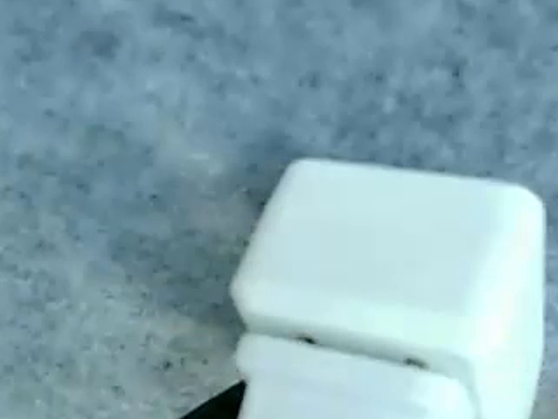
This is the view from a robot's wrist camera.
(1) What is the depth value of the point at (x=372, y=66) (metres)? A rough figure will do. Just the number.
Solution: 0.09
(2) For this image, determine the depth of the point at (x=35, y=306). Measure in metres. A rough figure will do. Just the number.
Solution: 0.12
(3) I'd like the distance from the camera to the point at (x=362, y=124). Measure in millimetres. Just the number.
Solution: 98
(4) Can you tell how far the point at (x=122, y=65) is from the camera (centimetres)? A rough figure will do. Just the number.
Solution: 10
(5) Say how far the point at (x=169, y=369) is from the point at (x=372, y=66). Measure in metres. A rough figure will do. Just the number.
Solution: 0.06
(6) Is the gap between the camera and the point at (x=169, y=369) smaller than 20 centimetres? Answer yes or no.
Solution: yes
